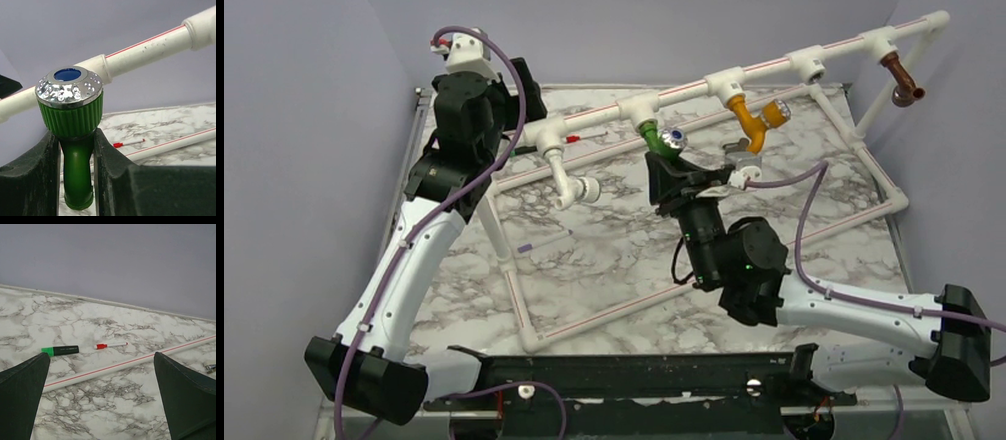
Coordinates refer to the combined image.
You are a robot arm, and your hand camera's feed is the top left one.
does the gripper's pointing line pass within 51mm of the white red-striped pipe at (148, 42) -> No
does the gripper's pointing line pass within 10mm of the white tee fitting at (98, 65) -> No
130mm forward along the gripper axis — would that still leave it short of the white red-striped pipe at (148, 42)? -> No
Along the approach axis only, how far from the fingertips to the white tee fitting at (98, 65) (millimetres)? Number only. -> 81
